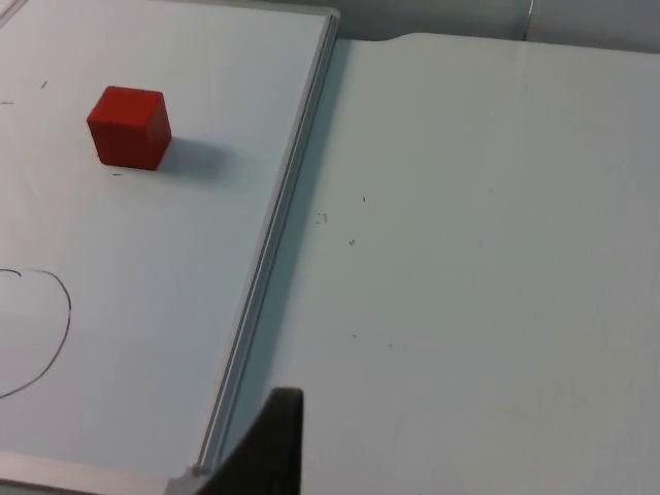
**Question:** Is the red cube at x=129, y=124 wider than 12 centimetres in width?
1) No
2) Yes
**Answer:** 1) No

**Question:** Tell me: right or left, which way does the red cube at x=129, y=124 have to move to be centred across the width of the photo?
1) left
2) right
**Answer:** 2) right

**Question:** Moving the red cube at x=129, y=124 toward the whiteboard at x=150, y=252: up or down, as seen in the picture?
1) down
2) up
**Answer:** 1) down

